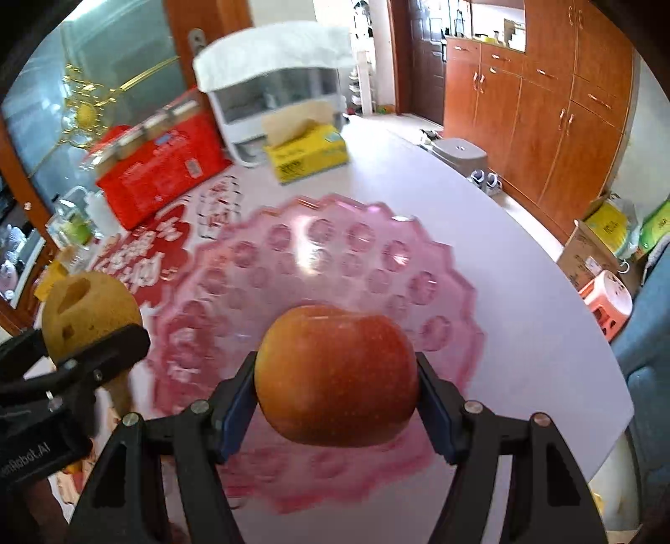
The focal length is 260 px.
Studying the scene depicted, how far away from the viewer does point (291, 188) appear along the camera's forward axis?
40.4 centimetres

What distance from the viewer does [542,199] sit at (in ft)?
3.853

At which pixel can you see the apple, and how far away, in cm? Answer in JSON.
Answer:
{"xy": [337, 377], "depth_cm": 8.0}

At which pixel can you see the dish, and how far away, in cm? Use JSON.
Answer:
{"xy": [423, 268], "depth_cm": 21.2}

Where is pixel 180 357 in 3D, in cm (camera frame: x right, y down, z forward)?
(-14.2, 6.4, 19.7)

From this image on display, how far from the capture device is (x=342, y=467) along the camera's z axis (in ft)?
0.445

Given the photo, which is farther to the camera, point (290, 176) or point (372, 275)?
point (290, 176)

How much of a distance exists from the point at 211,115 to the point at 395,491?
69.5cm

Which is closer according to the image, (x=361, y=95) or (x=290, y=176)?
(x=290, y=176)

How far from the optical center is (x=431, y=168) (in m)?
0.395

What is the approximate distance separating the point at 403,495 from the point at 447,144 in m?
1.442

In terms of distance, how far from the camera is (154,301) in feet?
0.989

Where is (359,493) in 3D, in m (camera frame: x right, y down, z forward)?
(0.013, 0.114, 0.108)

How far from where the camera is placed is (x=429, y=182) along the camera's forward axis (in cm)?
37.1

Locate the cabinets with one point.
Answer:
(540,105)

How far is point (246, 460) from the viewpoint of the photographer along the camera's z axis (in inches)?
5.87

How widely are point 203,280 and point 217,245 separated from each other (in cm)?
4.0

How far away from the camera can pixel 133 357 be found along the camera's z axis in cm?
8.7

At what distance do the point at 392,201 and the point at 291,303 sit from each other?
0.688 feet

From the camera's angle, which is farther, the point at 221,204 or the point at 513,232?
the point at 221,204
